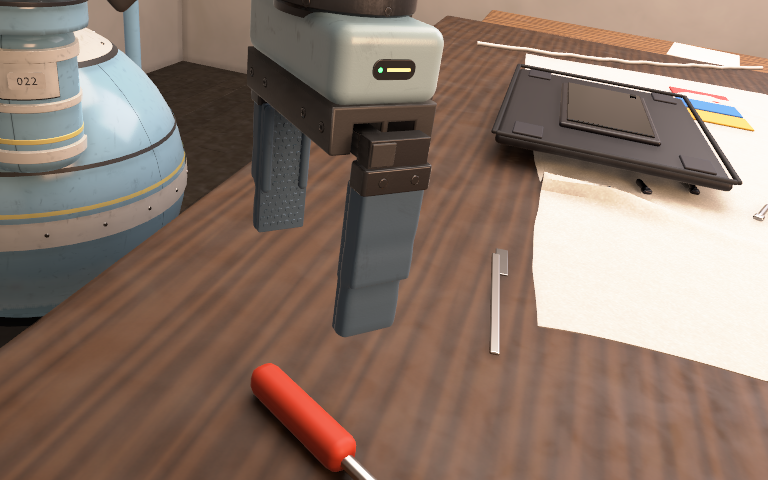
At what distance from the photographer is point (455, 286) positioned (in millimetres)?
566

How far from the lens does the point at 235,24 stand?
3.590m

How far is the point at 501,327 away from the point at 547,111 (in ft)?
1.784

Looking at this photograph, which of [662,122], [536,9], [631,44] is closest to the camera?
[662,122]

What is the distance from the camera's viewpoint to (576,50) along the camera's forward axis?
1.688 metres

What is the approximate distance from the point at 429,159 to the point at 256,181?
0.503 meters

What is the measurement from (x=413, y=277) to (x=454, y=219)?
0.137 m

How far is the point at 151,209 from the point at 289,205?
0.785 metres

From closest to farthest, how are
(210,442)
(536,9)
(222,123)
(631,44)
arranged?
1. (210,442)
2. (631,44)
3. (222,123)
4. (536,9)

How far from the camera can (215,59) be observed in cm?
371.2

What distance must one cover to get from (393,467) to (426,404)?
61 mm

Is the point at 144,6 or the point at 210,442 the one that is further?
the point at 144,6

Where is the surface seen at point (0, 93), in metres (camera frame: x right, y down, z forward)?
(-0.502, -0.192, 0.841)

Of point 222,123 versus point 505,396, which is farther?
point 222,123

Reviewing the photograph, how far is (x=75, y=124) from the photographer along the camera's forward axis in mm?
926

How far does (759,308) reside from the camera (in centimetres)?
60.3

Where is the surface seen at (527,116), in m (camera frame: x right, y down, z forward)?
(0.208, -0.179, 0.932)

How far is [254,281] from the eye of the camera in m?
0.531

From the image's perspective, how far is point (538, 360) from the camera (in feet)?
1.601

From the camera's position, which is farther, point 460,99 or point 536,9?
point 536,9

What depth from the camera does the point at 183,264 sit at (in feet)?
1.769

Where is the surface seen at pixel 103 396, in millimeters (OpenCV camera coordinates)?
(-173, 97, 397)

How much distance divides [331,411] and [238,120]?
8.997ft
